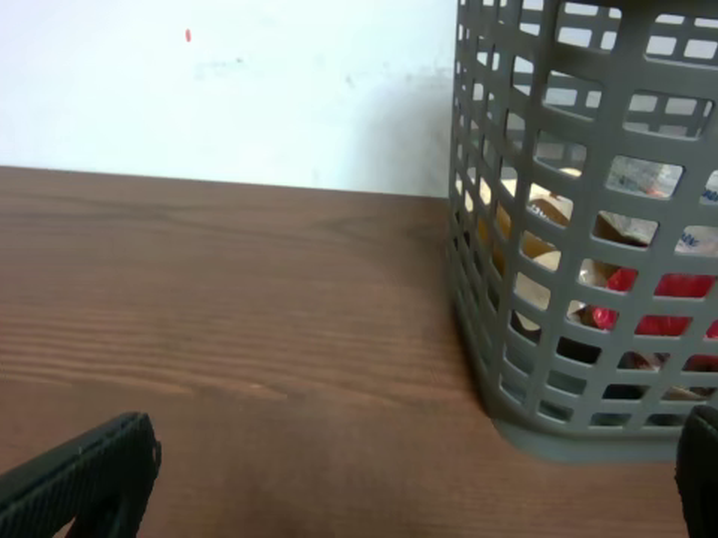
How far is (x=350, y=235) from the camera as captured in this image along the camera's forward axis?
519 mm

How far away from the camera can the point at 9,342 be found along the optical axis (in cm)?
35.4

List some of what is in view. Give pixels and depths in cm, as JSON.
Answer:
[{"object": "white wall", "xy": [204, 90], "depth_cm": 56.4}]

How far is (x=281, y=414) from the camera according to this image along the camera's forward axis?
310 mm

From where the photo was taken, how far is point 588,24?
1.325 feet

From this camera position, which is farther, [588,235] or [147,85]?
[147,85]

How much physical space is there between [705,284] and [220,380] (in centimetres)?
28.5

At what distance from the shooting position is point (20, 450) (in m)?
0.28

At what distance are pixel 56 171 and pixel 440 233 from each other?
48.2cm

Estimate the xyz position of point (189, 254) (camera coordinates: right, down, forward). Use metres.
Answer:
(-0.160, -0.013, 0.469)

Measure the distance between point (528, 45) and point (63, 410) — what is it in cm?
32.5

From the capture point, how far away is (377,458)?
0.936 feet

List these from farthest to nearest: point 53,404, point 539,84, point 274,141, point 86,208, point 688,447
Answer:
point 274,141 > point 86,208 > point 53,404 > point 539,84 > point 688,447

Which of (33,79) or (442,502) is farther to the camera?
(33,79)

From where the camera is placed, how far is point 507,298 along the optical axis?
24.0 centimetres

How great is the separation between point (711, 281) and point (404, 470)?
185mm

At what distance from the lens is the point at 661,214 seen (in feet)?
0.56

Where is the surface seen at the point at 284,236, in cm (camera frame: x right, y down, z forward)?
(-7.6, -3.3, 51.1)
